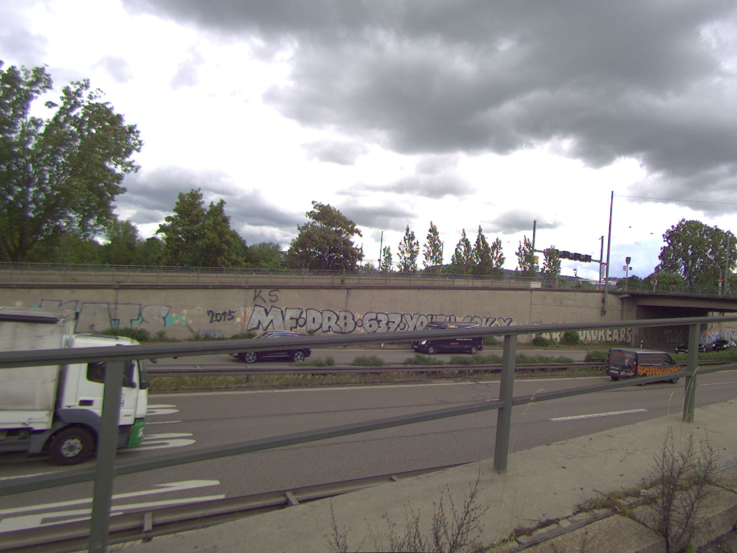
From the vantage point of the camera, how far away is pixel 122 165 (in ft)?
142

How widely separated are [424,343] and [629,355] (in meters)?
14.7

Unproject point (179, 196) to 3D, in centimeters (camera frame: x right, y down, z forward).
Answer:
(-1636, -669, 4040)

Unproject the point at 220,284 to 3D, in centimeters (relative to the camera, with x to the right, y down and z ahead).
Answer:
(-1035, 53, 3252)

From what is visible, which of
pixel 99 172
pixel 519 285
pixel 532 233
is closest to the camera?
pixel 99 172

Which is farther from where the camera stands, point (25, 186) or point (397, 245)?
point (397, 245)

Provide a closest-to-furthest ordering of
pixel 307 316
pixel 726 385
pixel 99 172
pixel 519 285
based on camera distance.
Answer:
1. pixel 726 385
2. pixel 307 316
3. pixel 99 172
4. pixel 519 285

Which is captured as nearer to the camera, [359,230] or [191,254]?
[191,254]

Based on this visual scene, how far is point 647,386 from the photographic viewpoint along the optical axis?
23.9 meters

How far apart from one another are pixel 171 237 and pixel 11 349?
32.0m

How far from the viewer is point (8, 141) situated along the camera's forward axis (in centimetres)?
3464

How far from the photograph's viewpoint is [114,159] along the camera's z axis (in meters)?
40.8

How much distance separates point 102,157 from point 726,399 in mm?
47614

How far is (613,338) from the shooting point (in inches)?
2142

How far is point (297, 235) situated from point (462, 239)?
23.0 meters

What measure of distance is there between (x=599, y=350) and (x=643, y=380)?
3.30 meters

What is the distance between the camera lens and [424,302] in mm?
41075

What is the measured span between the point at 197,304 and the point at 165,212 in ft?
41.1

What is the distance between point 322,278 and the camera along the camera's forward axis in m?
43.1

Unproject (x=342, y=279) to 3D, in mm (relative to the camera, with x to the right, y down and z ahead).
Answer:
(-2123, 256, 37890)

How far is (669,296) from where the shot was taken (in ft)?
176

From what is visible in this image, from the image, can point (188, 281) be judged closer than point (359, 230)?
Yes

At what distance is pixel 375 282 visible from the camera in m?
38.4
